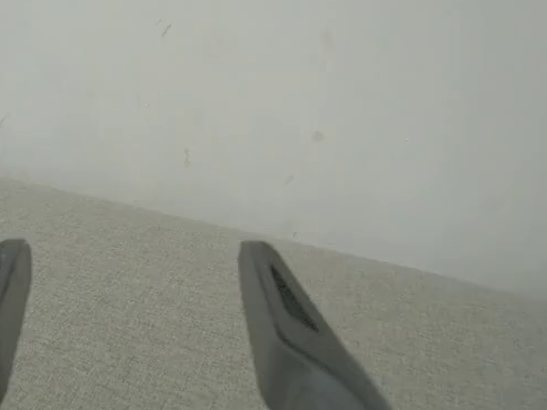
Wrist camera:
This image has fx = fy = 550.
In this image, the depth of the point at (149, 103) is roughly five hundred forty-seven millimetres.
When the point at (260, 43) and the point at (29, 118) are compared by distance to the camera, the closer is the point at (260, 43).
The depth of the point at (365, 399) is seventy-five millimetres.
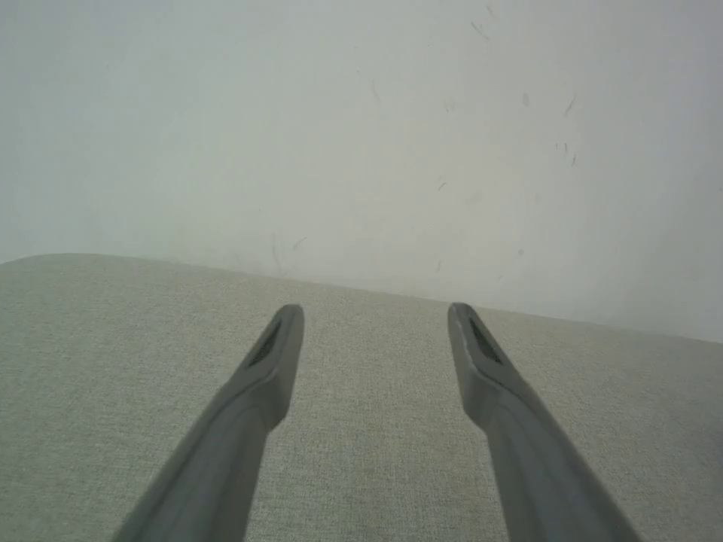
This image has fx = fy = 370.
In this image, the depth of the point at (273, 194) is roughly five hundred fifty-nine millimetres.
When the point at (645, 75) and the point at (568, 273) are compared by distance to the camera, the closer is the point at (645, 75).
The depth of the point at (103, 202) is five hundred seventy-five millimetres.
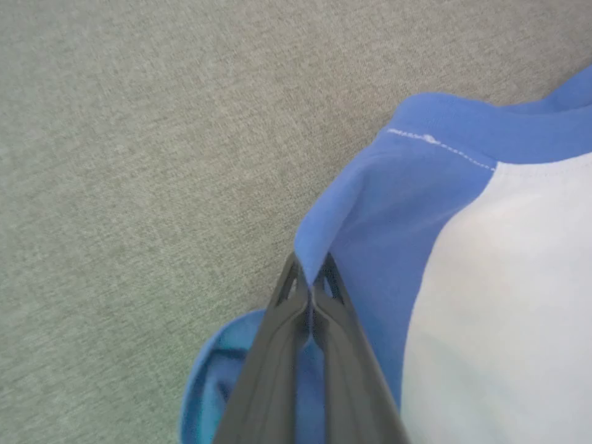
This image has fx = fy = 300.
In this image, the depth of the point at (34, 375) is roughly one hundred eleven millimetres.
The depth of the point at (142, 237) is one hundred twenty millimetres.
